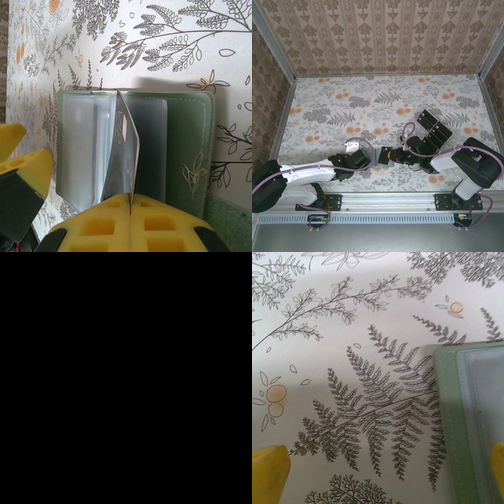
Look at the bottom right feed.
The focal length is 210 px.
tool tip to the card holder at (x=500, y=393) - 68 millimeters
